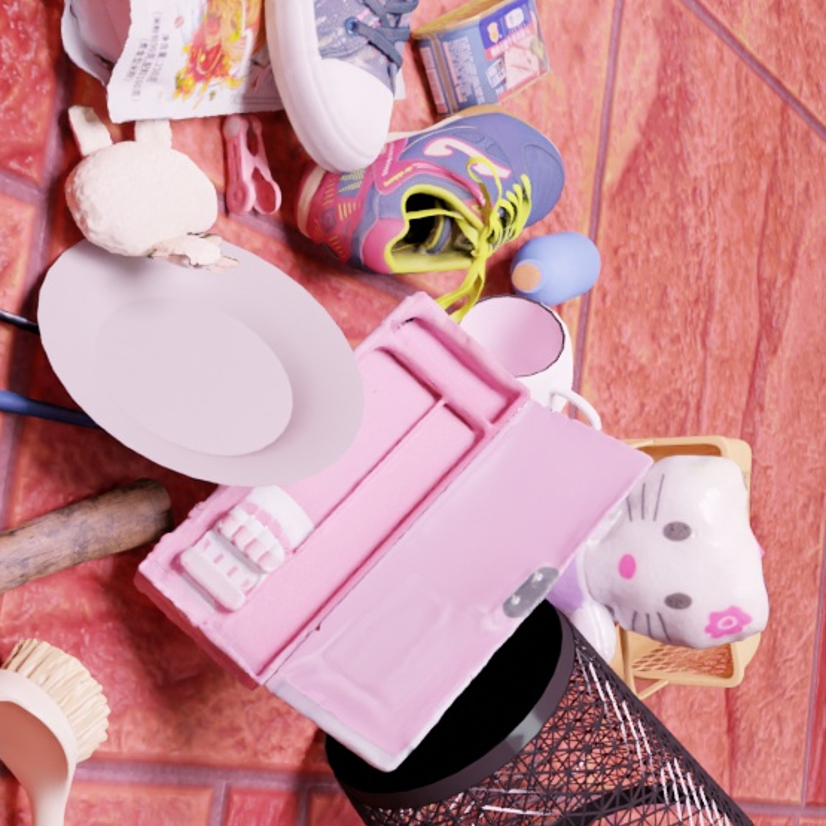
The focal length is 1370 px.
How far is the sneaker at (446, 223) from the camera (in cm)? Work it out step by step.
Opposite edges: (499, 107), (364, 271)
Physical size across the line of sight ≈ 13.3 cm
Size in pixels = √((499 - 364)² + (271 - 107)²) = 212 px
Depth = focal length · physical size / size in pixels = 1370 · 13.3 / 212 = 85.9 cm
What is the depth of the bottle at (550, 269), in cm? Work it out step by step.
Opposite edges: (510, 268), (600, 268)
Physical size across the line of sight ≈ 6.2 cm
Size in pixels = 600 - 510 = 90 px
Depth = focal length · physical size / size in pixels = 1370 · 6.2 / 90 = 94.4 cm
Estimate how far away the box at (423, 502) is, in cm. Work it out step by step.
Opposite edges: (508, 374), (243, 679)
Physical size across the line of sight ≈ 21.4 cm
Size in pixels = √((508 - 243)² + (679 - 374)²) = 404 px
Depth = focal length · physical size / size in pixels = 1370 · 21.4 / 404 = 72.6 cm
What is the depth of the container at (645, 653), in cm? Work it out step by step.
Opposite edges: (678, 437), (688, 685)
Physical size across the line of sight ≈ 18.6 cm
Size in pixels = √((688 - 678)² + (685 - 437)²) = 248 px
Depth = focal length · physical size / size in pixels = 1370 · 18.6 / 248 = 102.8 cm
